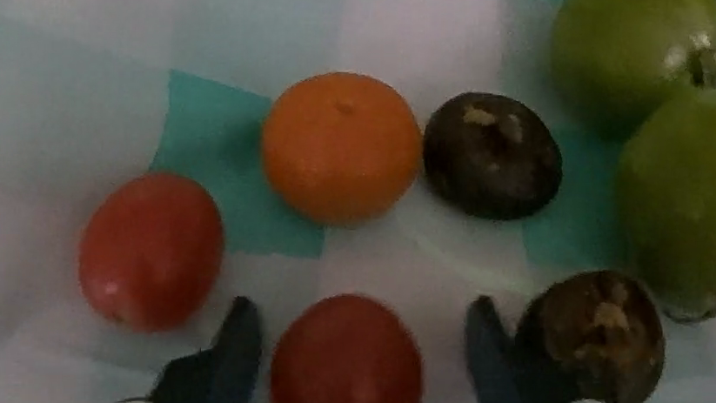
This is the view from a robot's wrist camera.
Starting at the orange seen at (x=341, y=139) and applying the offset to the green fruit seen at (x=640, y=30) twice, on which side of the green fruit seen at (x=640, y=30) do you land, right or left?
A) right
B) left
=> A) right
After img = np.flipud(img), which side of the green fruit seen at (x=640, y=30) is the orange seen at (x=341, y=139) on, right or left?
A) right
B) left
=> B) left
